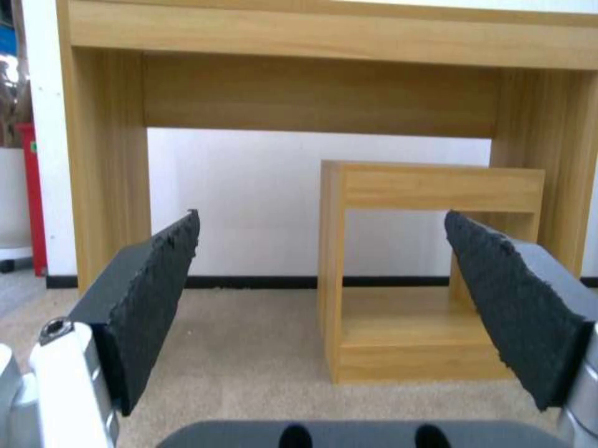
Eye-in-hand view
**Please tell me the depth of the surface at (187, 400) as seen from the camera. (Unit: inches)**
30.4 inches

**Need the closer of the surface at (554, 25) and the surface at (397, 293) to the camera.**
The surface at (554, 25)

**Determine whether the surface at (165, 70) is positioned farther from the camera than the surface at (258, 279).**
Nope

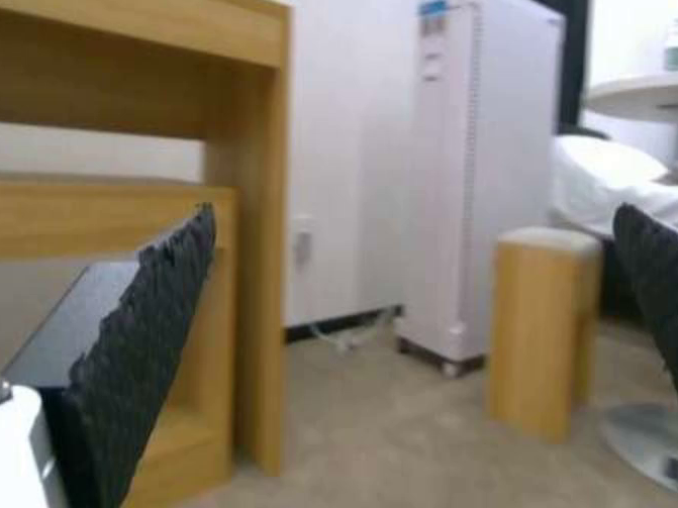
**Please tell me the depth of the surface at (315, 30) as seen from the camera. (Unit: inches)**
66.1 inches

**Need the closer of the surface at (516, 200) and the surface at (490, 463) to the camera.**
The surface at (490, 463)

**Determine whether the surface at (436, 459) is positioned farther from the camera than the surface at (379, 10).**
Nope

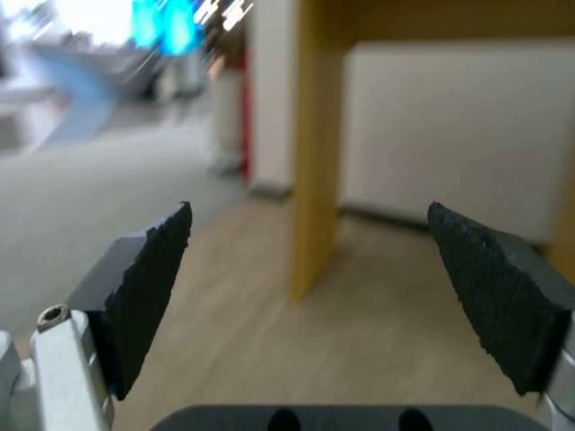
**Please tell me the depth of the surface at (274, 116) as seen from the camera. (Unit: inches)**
56.5 inches

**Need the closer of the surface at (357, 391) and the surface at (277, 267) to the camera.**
The surface at (357, 391)

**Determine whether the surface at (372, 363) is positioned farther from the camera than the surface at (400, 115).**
Nope

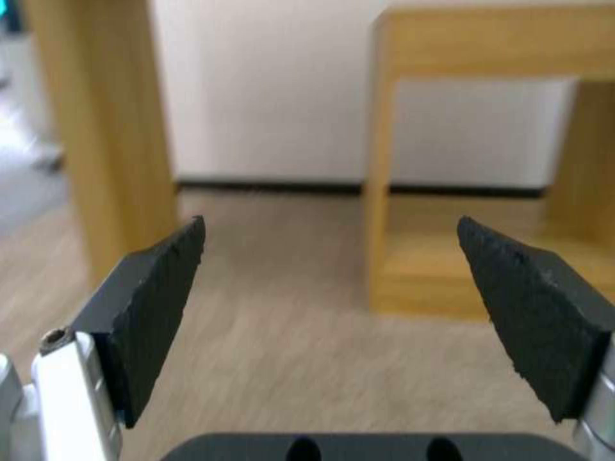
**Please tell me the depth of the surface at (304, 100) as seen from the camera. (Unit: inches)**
45.8 inches

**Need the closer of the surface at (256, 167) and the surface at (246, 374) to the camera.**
The surface at (246, 374)

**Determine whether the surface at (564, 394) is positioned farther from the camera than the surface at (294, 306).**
Nope

